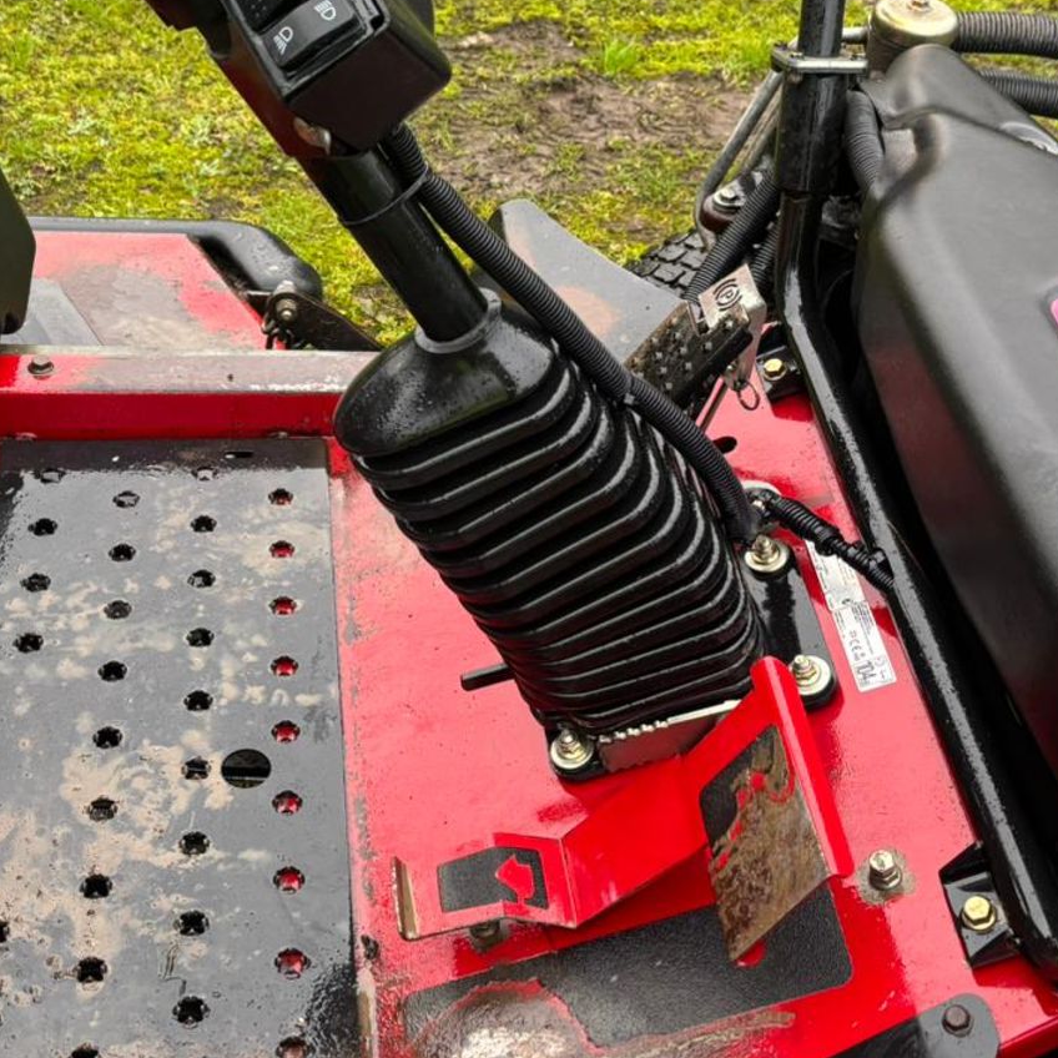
width of the rusty metal plate at (759, 842) in m?
0.06 m
What is the true length of the metal bracket at (656, 834), not its size in pixels in m?
0.26 m
Depth estimate for the rusty metal plate at (759, 842), please. In m, please.
1.42 m
Estimate how far from the lens the metal bracket at (656, 834) is. In m, please.
1.52 m
